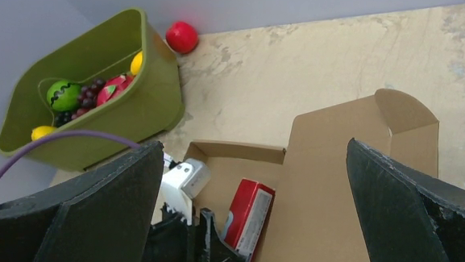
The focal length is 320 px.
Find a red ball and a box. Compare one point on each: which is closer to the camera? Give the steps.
Red ball: pixel (180, 35), depth ≈ 77.0 cm
Box: pixel (313, 255), depth ≈ 36.5 cm
Compare the depths: 36.5 < 77.0
Closer: box
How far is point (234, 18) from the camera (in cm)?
75.5
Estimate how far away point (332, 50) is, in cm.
63.7
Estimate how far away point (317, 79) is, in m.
0.614
